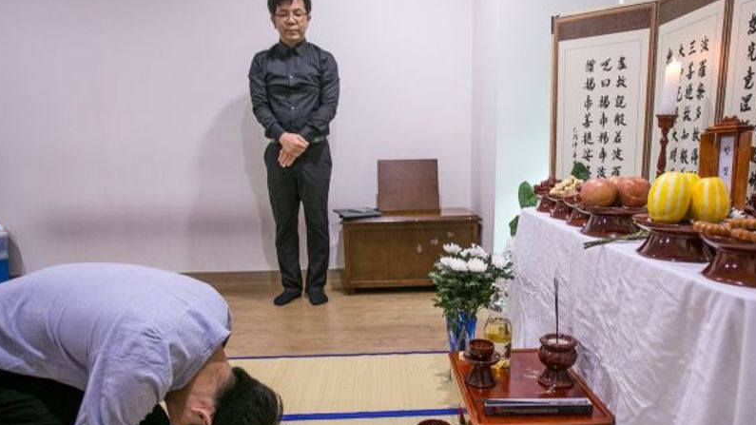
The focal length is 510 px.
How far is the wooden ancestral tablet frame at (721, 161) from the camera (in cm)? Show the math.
Endpoints: (742, 120), (733, 207)
True span ≈ 25.6 cm
Apparent span = √((742 − 733)² + (207 − 120)²) = 87 px
Depth = focal length × true span ÷ apparent span = 510 × 25.6 ÷ 87 = 150.1 cm
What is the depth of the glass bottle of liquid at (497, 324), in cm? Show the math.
Endpoints: (505, 289), (505, 359)
True span ≈ 22.6 cm
Apparent span = 359 − 289 = 70 px
Depth = focal length × true span ÷ apparent span = 510 × 22.6 ÷ 70 = 164.7 cm
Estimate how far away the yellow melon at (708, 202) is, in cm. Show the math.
Endpoints: (711, 176), (711, 222)
True span ≈ 10.9 cm
Apparent span = 222 − 176 = 46 px
Depth = focal length × true span ÷ apparent span = 510 × 10.9 ÷ 46 = 120.8 cm
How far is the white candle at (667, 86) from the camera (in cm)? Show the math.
Endpoints: (673, 57), (665, 115)
True span ≈ 18.6 cm
Apparent span = √((673 − 665)² + (115 − 57)²) = 59 px
Depth = focal length × true span ÷ apparent span = 510 × 18.6 ÷ 59 = 160.8 cm
